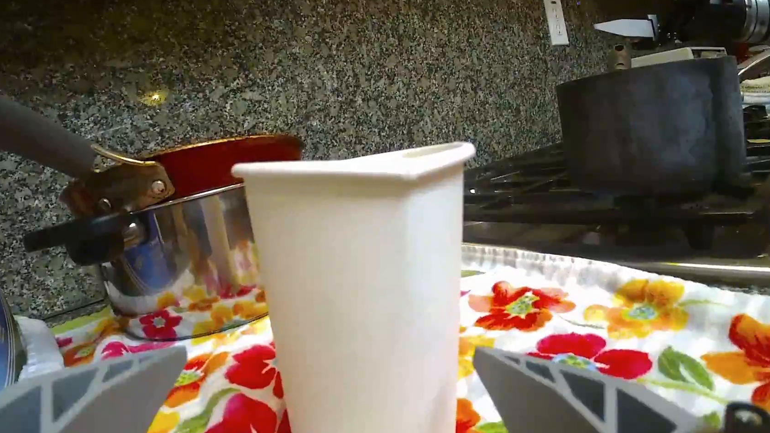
**Question:** longest dimension the pot at pixel [656, 128]
No need to be exact.
**Answer:** 14 cm

**Question:** distance from the pot at pixel [656, 128] to the cup at pixel [359, 239]? No need to be exact.
**Answer:** 30 cm

